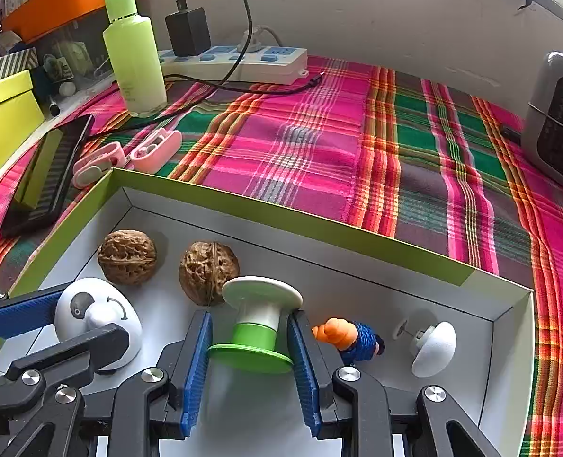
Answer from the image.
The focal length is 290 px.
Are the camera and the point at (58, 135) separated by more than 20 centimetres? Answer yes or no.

yes

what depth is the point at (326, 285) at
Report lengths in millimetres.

Looks like 140 millimetres.

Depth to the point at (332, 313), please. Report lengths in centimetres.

Approximately 13.1 centimetres.

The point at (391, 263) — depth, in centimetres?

Around 12.4 centimetres.

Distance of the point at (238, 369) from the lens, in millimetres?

112 millimetres or so.

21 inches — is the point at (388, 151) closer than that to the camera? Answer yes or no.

yes

